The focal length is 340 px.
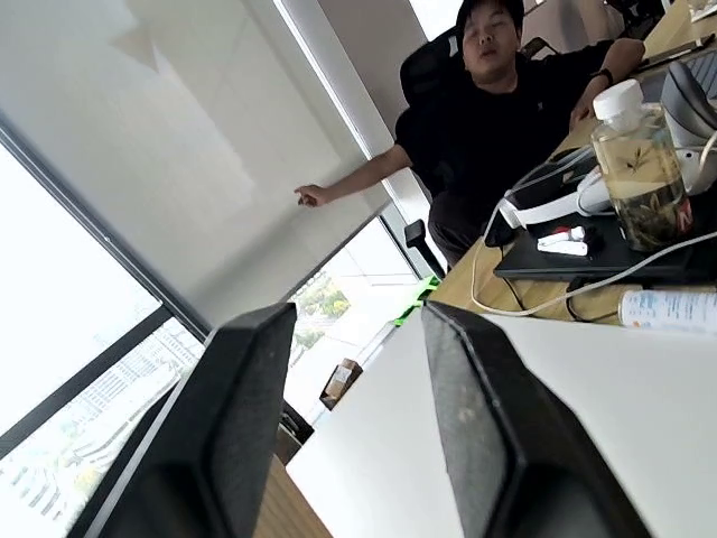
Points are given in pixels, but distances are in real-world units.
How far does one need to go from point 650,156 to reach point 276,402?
462mm

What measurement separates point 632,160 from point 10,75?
169.6cm

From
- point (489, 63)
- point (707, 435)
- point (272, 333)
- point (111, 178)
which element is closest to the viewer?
point (272, 333)

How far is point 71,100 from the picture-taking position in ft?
3.82

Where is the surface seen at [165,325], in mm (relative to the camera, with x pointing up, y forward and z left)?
(-144, 1357, 769)

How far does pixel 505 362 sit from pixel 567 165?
621mm

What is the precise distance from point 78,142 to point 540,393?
159.8 centimetres

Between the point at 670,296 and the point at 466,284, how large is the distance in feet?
1.03

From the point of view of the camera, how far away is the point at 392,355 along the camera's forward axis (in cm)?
57.7

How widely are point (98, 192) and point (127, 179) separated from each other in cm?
10.4

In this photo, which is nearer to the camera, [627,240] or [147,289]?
[627,240]

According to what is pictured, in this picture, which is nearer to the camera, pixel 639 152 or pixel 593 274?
pixel 639 152

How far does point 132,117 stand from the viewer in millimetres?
1257

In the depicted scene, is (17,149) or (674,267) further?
(17,149)

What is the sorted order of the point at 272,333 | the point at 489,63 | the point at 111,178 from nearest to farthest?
1. the point at 272,333
2. the point at 489,63
3. the point at 111,178

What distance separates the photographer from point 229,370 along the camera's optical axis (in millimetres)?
65

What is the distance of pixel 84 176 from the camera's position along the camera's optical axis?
3.926 ft

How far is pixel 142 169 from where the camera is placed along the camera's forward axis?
128.0 cm

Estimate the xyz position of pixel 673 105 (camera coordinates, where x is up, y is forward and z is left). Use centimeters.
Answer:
(19.3, 35.2, -33.1)

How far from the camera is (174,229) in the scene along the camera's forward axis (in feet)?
4.39

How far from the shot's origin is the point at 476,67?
1.03 metres

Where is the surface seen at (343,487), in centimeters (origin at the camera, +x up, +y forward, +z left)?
(-24.3, 42.0, 1.9)

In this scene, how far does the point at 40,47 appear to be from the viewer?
1.11 metres
